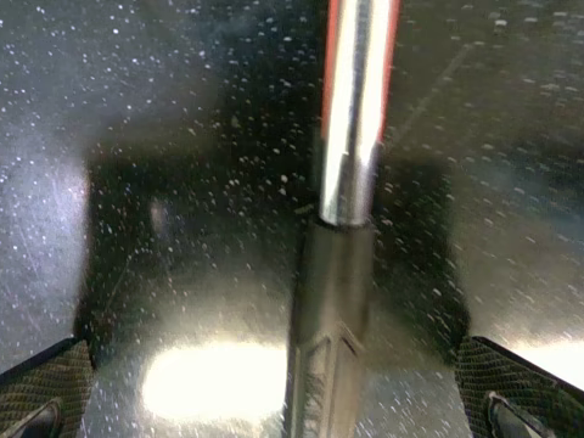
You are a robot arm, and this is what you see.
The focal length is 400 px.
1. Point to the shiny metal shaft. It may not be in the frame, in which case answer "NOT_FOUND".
(x=355, y=110)
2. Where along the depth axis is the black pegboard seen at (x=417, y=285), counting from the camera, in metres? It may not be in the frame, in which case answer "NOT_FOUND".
NOT_FOUND
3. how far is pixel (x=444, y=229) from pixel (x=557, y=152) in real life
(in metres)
0.027
